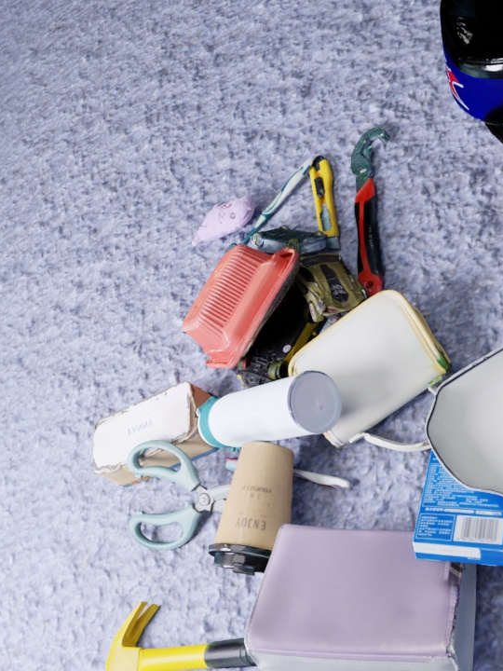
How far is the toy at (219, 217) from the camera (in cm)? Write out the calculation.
Edges: (194, 235), (254, 211)
True size across the line of sight ≈ 9.2 cm
Size in the image = √((254 − 194)² + (235 − 211)²) = 65 px
Focal length ≈ 850 px
Distance from the camera = focal length × true size / size in the image = 850 × 9.2 / 65 = 120.3 cm
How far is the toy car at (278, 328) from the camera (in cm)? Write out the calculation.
Edges: (304, 292), (243, 386)
True size across the line of sight ≈ 14.1 cm
Size in the image = √((304 − 243)² + (386 − 292)²) = 112 px
Distance from the camera = focal length × true size / size in the image = 850 × 14.1 / 112 = 107.0 cm
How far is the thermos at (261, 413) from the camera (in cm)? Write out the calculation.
Edges: (200, 433), (340, 395)
True size across the line of sight ≈ 16.5 cm
Size in the image = √((340 − 200)² + (433 − 395)²) = 145 px
Distance from the camera = focal length × true size / size in the image = 850 × 16.5 / 145 = 96.7 cm
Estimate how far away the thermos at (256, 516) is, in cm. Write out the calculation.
Edges: (278, 444), (237, 573)
True size across the line of sight ≈ 14.8 cm
Size in the image = √((278 − 237)² + (573 − 444)²) = 135 px
Distance from the camera = focal length × true size / size in the image = 850 × 14.8 / 135 = 93.2 cm
